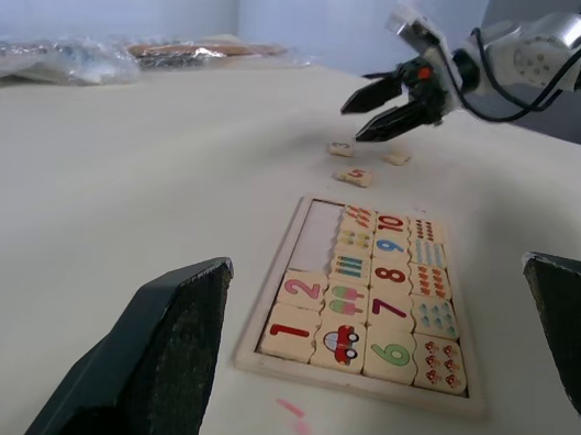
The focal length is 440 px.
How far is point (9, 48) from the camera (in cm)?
49.3
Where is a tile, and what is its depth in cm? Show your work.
Position in the image: (290, 330)
Edges: (266, 327), (313, 337)
Size in pixels = √((313 − 266)² + (337 − 327)²) = 48 px
Physical size ≈ 2.6 cm
Distance from the camera = focal length × physical size ÷ size in pixels = 440 × 2.6 ÷ 48 = 23.8 cm
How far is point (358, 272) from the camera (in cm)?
29.5
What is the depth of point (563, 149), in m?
0.683
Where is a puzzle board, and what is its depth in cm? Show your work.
Position in the image: (358, 312)
Edges: (266, 278), (467, 320)
Size in pixels = √((467 − 266)² + (320 − 278)²) = 205 px
Physical size ≈ 13.1 cm
Distance from the camera = focal length × physical size ÷ size in pixels = 440 × 13.1 ÷ 205 = 28.1 cm
